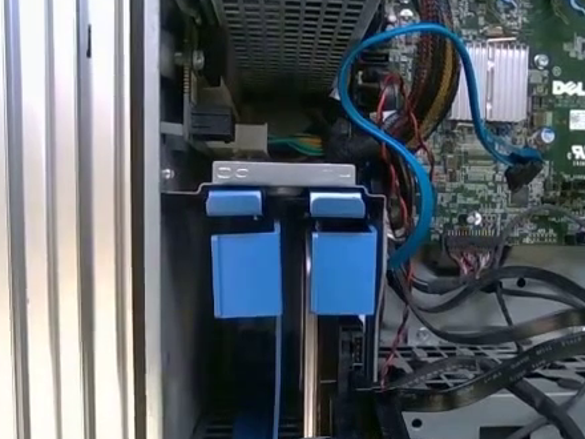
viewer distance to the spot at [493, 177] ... 303 millimeters
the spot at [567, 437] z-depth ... 223 millimeters
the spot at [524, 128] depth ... 303 millimeters
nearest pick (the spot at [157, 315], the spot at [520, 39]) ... the spot at [157, 315]
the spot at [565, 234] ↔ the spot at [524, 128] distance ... 68 millimeters
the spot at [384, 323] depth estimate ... 310 millimeters
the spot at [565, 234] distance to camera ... 304 millimeters
